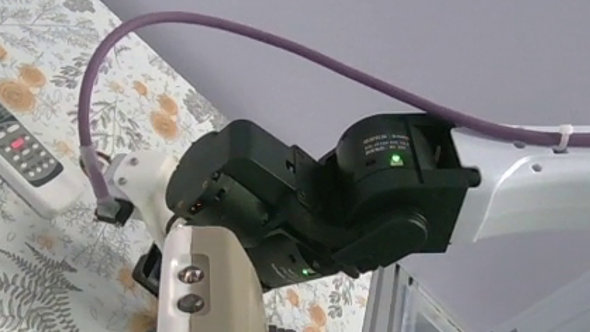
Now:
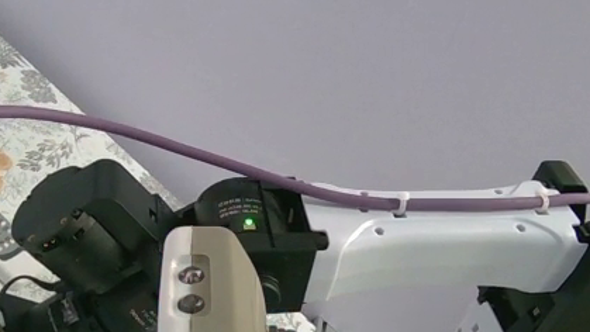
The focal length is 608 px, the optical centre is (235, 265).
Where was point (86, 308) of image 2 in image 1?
moved
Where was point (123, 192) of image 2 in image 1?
moved
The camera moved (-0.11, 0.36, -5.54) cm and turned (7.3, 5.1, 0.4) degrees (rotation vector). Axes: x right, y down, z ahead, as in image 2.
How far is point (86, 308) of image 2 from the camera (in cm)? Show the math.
Same point in image 1: it moved, so can't triangulate
Estimated depth ≈ 37.1 cm
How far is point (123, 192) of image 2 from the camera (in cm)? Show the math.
Same point in image 1: it moved, so can't triangulate
Estimated depth ≈ 32.8 cm
